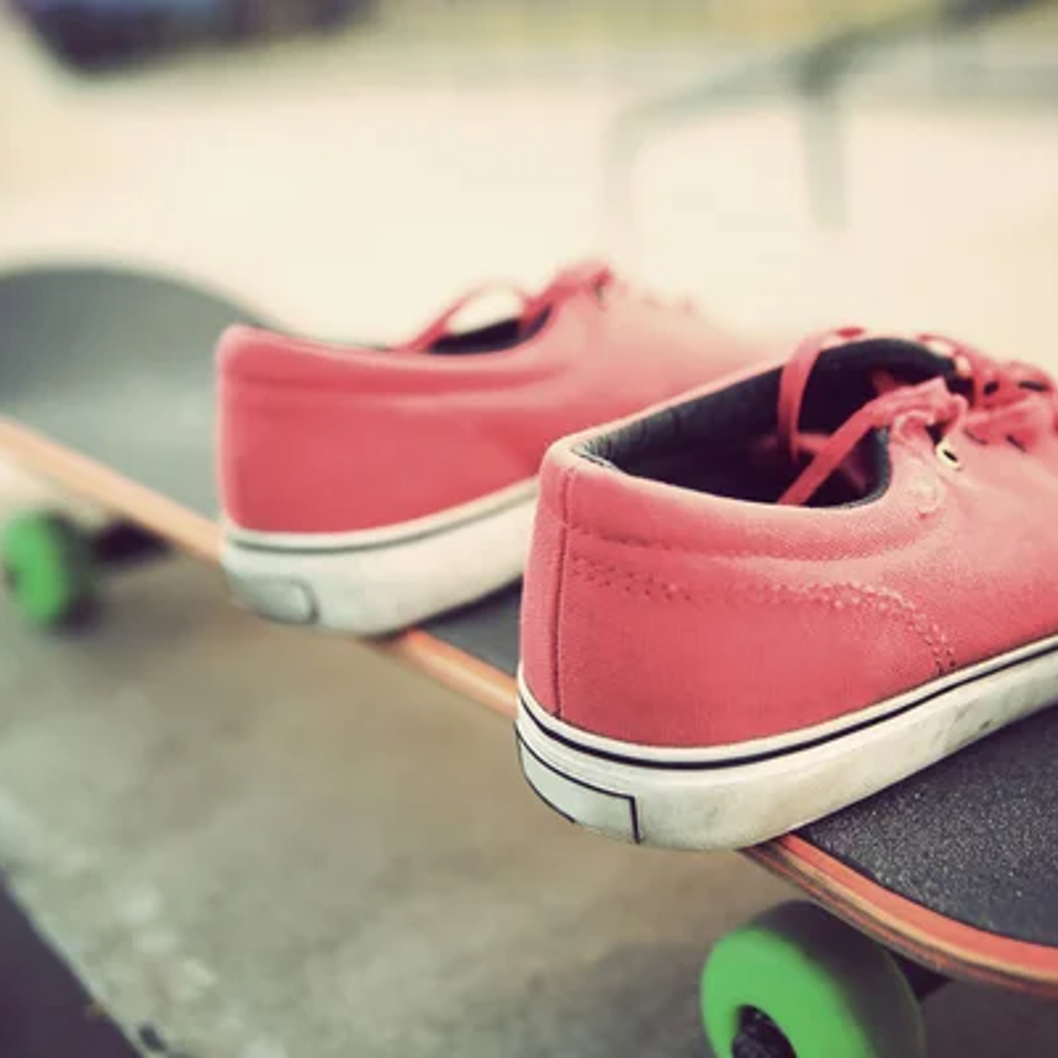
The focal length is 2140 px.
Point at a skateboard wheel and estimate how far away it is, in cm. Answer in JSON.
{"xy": [48, 567], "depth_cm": 100.7}
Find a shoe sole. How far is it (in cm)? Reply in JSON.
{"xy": [866, 736], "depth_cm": 59.0}
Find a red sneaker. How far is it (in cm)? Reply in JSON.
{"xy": [863, 577], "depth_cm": 58.6}
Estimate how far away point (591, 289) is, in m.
0.773
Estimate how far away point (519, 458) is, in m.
0.739
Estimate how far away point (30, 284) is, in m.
1.190
